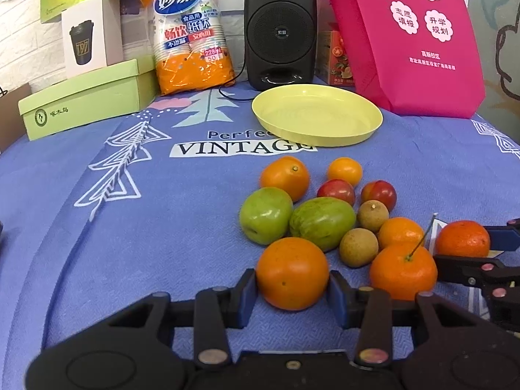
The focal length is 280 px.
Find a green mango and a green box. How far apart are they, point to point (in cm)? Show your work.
Green mango: pixel (321, 220), depth ≈ 18.1 cm
Green box: pixel (121, 88), depth ≈ 35.9 cm
Offset across the image ≈ 36.7 cm
Depth offset = 35.9 - 18.1 = 17.8 cm
Distance = √(offset across the image² + depth offset²) = √(36.7² + 17.8²) = 40.8 cm
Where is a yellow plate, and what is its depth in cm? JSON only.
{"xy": [313, 115], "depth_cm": 38.4}
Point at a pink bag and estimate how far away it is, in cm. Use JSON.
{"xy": [407, 33], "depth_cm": 38.4}
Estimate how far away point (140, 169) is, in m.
0.267
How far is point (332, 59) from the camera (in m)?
0.460
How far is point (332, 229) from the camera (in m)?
0.180
